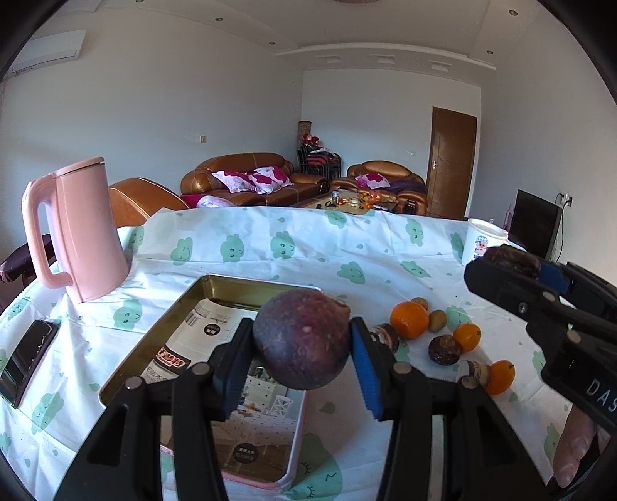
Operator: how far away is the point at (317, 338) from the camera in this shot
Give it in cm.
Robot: The distance from the camera to the point at (317, 338) is 9.3 cm.
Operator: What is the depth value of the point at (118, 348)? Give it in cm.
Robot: From the lens, the point at (118, 348) is about 19.5 cm away.
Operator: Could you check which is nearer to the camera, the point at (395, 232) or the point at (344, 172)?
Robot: Of the point at (344, 172) and the point at (395, 232), the one nearer the lens is the point at (395, 232).
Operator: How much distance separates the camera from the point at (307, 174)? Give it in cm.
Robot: Looking through the camera, the point at (307, 174) is about 402.9 cm away.
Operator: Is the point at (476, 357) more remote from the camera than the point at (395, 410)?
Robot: Yes
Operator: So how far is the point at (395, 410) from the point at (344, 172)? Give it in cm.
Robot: The estimated distance from the point at (344, 172) to the point at (395, 410) is 466.7 cm.
